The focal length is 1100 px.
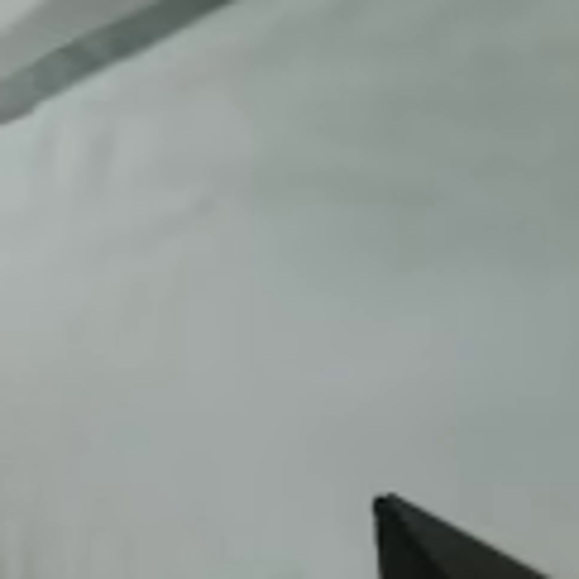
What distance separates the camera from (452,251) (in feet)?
0.917

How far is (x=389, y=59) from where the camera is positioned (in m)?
0.283

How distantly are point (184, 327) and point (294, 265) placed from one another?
0.047 m

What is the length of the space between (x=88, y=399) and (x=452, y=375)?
13.6 centimetres

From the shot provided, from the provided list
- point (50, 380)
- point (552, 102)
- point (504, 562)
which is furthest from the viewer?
point (50, 380)

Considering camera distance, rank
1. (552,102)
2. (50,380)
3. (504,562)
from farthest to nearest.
1. (50,380)
2. (552,102)
3. (504,562)

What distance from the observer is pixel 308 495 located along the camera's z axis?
315 millimetres

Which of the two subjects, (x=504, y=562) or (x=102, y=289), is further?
(x=102, y=289)

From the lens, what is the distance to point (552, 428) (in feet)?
0.888

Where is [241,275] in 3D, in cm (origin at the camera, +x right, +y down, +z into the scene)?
(-1.4, -0.4, 32.0)

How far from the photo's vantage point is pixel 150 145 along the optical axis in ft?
1.093

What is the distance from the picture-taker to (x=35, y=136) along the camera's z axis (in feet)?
1.194

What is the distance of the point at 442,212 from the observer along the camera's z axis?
0.279 meters

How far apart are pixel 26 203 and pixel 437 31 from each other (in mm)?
162

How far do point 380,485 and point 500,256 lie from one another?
72mm

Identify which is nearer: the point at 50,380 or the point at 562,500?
the point at 562,500

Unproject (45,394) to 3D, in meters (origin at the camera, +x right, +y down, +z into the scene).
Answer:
(-0.085, 0.037, 0.377)

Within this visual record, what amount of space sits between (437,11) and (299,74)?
0.043 m

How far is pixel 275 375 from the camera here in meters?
0.316

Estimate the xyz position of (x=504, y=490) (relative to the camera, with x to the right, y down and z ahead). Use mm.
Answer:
(53, 50, 280)

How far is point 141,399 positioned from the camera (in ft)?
1.147

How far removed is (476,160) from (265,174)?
6.3 centimetres
